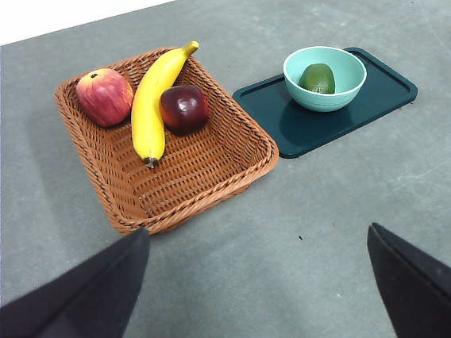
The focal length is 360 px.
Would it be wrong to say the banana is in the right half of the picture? yes
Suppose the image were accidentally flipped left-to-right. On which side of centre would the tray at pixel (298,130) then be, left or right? left
